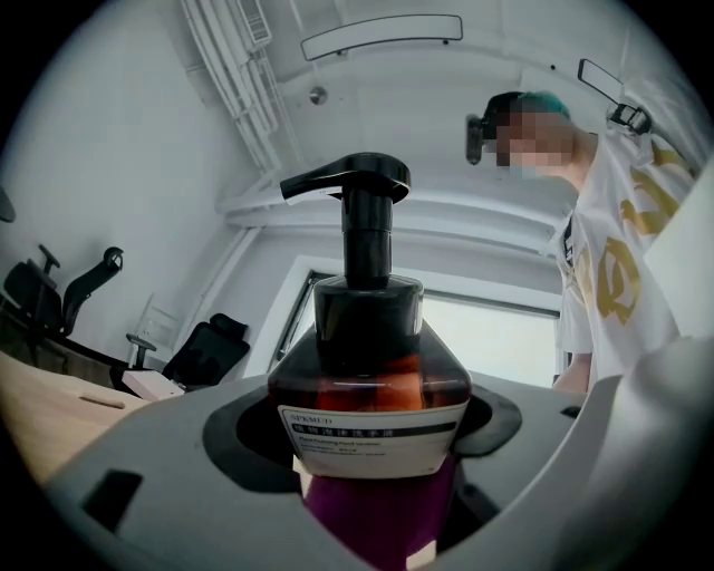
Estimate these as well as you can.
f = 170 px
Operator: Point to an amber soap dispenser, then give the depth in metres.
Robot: column 368, row 357, 0.07 m
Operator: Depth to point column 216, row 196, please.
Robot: roughly 1.42 m
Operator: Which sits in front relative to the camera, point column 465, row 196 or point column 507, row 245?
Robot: point column 465, row 196
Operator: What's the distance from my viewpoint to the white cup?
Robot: I'd need a view that shows the white cup, and this one doesn't.
